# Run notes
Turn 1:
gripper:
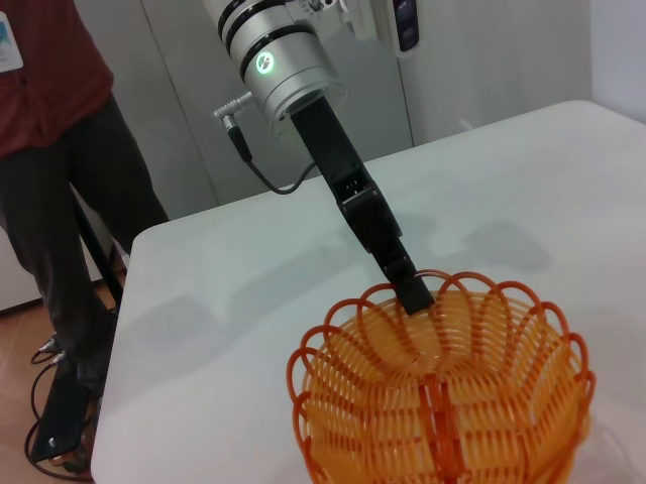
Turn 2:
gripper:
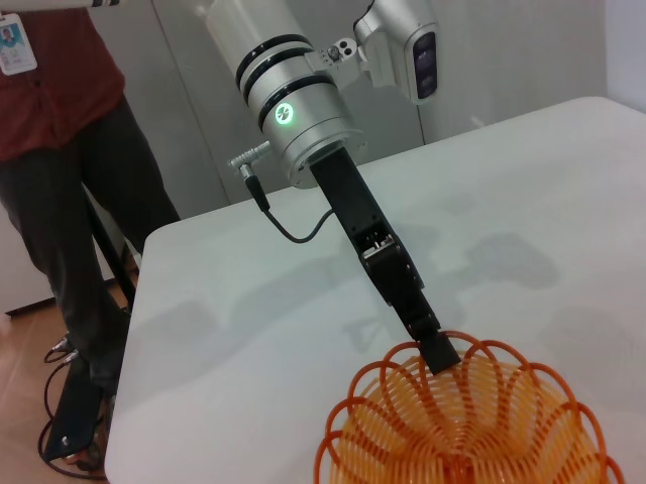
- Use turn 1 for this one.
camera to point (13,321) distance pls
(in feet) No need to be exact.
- The camera's distance to point (13,321) comes out to 7 ft.
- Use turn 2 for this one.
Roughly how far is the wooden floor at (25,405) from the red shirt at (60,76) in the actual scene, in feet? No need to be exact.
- The wooden floor at (25,405) and the red shirt at (60,76) are 3 ft apart.
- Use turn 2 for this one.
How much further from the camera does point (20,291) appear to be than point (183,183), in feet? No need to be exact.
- Taking point (183,183) as the reference, point (20,291) is farther away by 1 ft.
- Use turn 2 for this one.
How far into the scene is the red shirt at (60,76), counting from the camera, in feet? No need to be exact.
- The red shirt at (60,76) has a depth from the camera of 4 ft.
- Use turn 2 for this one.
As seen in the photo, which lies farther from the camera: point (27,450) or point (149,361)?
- Comparing point (27,450) with point (149,361), the object at greater depth is point (27,450).
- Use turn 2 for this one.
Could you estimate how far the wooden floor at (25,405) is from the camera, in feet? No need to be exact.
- The distance from the camera to the wooden floor at (25,405) is 5 ft.
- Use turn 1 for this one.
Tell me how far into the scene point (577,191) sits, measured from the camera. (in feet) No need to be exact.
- Point (577,191) is at a depth of 2 ft.
